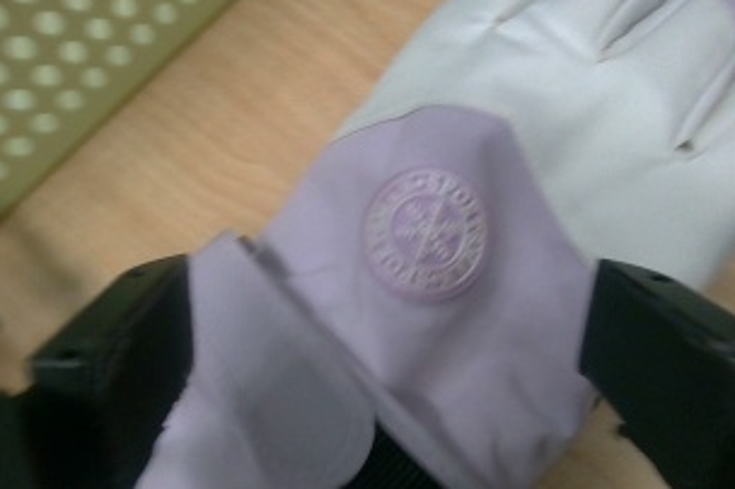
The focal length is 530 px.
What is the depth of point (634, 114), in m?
0.120
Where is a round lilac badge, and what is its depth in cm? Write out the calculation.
Pixel: (426, 228)
Opposite edges: (426, 170), (426, 298)
Size in the image = 298 - 170 = 128 px
True size ≈ 2.8 cm
Depth = focal length * true size / size in the image = 530 * 2.8 / 128 = 11.6 cm
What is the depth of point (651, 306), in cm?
7.5
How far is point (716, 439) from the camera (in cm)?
6.3
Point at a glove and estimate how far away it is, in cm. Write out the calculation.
Pixel: (569, 136)
Opposite edges: (326, 148), (577, 365)
Size in the image = sqrt((577 - 326)^2 + (365 - 148)^2) = 332 px
True size ≈ 8.2 cm
Depth = focal length * true size / size in the image = 530 * 8.2 / 332 = 13.1 cm
